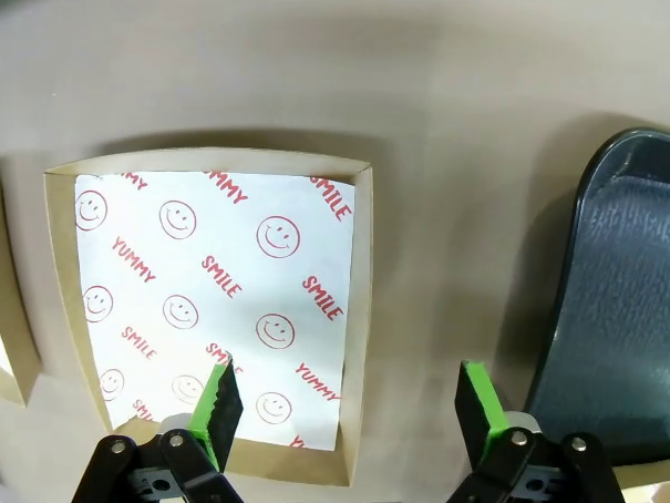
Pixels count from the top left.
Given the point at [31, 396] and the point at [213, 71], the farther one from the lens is the point at [31, 396].
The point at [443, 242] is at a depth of 152 mm.
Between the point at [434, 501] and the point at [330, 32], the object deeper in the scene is the point at [434, 501].
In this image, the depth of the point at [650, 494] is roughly 147 mm.
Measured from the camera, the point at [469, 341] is 164 mm away.
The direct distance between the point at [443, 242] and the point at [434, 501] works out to 159 mm.
